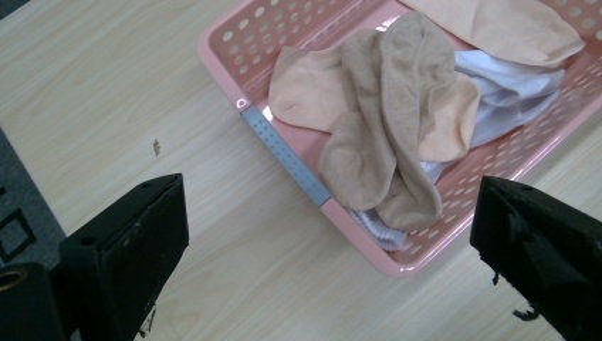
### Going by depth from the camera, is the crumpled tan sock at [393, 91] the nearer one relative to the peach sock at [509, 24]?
yes

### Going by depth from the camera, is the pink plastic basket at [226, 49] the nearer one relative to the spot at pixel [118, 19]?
yes

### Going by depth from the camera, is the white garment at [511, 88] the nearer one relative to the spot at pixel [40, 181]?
yes

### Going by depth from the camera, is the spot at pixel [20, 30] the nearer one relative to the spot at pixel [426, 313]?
no

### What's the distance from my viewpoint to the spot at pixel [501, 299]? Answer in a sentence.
The depth is 25.5 centimeters.

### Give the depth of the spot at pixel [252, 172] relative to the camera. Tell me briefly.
Close to 28.1 centimeters.

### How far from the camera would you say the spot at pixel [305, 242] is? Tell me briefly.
Around 26.9 centimeters.

